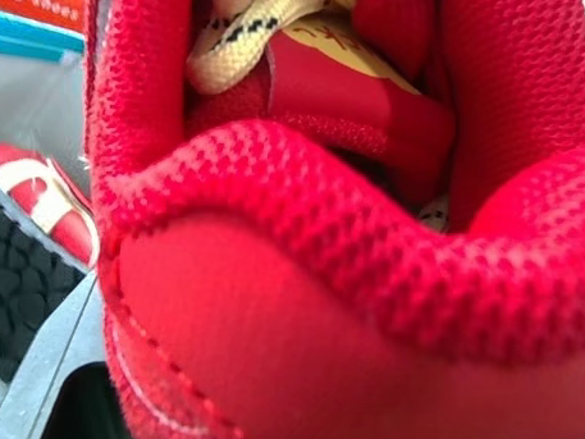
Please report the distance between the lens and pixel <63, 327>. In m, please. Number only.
0.07
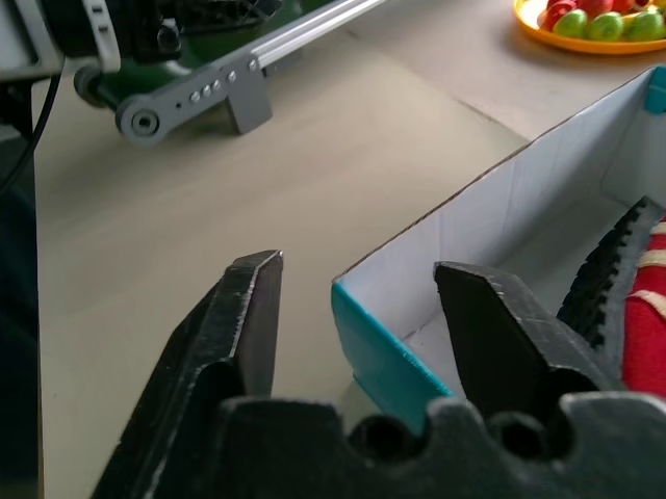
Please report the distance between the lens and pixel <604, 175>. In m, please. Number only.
0.28
